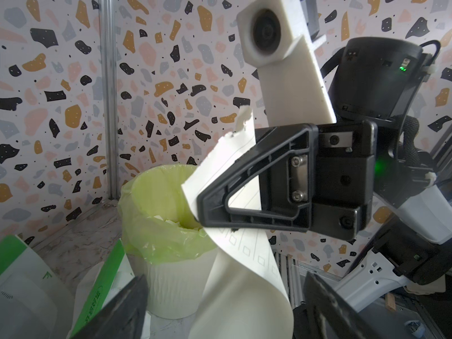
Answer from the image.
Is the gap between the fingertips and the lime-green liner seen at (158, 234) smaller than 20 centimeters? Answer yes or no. No.
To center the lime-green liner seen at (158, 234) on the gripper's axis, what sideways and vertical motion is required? Left: 11.9 centimeters and down: 14.5 centimeters.
